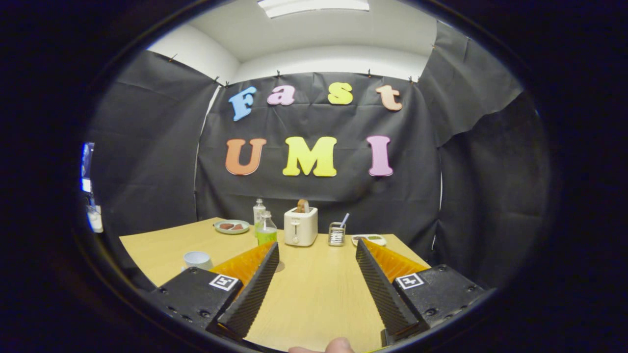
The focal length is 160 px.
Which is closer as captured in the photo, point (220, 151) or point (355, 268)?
point (355, 268)

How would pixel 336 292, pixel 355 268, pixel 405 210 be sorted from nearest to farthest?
pixel 336 292, pixel 355 268, pixel 405 210

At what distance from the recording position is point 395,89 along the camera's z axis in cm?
92.6

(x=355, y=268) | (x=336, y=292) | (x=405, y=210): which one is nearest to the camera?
(x=336, y=292)

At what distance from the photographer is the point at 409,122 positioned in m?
0.877

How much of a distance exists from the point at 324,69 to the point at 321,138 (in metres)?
0.809

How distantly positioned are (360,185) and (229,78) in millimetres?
1836

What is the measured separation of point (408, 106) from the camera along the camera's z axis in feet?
2.877

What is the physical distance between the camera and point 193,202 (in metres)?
0.930

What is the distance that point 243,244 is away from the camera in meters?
0.572

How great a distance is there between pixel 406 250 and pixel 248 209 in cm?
92.3

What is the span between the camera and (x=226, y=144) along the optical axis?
1.010m

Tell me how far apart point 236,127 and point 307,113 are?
0.547 metres

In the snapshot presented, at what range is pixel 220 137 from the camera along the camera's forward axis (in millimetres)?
1015

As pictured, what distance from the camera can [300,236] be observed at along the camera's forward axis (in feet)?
2.068

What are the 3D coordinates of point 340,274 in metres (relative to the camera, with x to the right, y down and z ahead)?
(0.067, 0.329, 0.393)

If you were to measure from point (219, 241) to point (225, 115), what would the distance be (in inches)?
42.87

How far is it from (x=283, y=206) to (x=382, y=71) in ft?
4.902

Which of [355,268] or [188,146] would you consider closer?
[355,268]

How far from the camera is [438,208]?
2.538 ft

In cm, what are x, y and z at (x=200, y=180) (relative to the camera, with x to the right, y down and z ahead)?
(-90.8, 0.4, 96.6)

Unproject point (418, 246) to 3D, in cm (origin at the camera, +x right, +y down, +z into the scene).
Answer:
(65.8, 50.3, 79.1)
